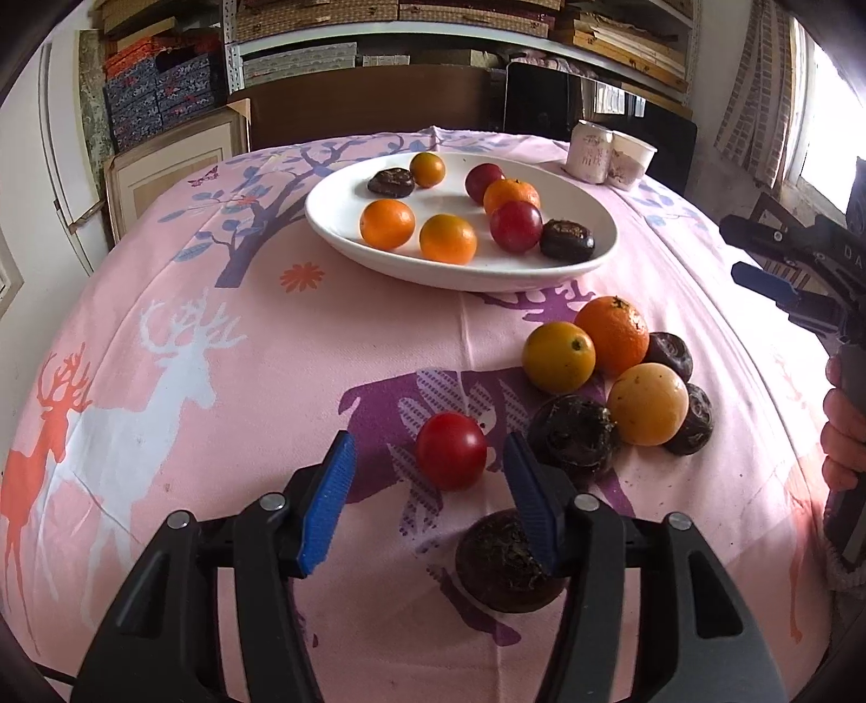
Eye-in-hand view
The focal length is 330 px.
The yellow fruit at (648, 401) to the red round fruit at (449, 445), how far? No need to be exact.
Roughly 90 mm.
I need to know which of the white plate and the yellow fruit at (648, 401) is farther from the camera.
The white plate.
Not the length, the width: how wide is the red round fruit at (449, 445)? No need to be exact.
Roughly 27 mm.
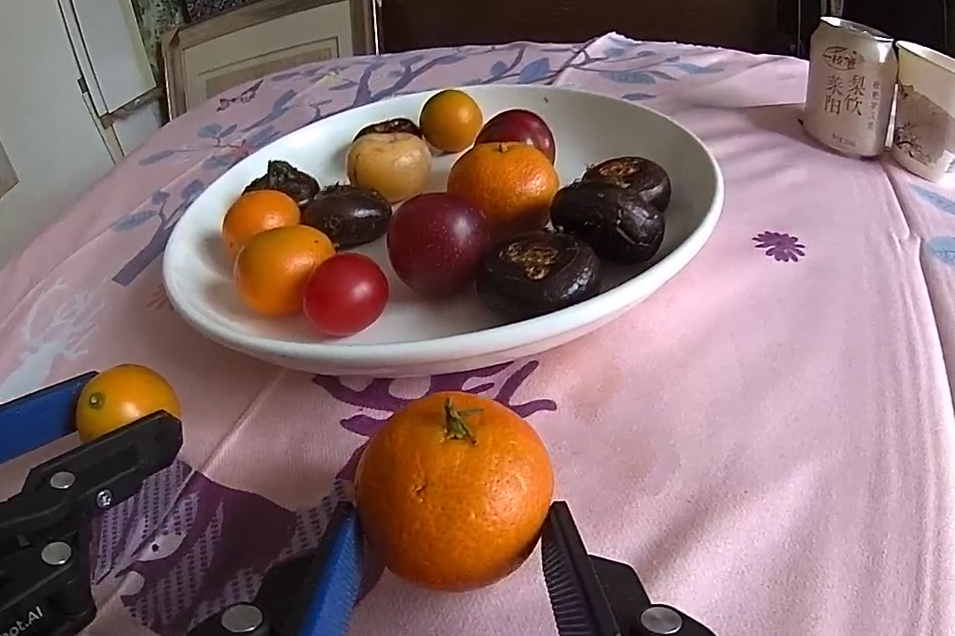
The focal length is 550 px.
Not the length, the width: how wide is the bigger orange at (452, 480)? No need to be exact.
Roughly 40 mm.
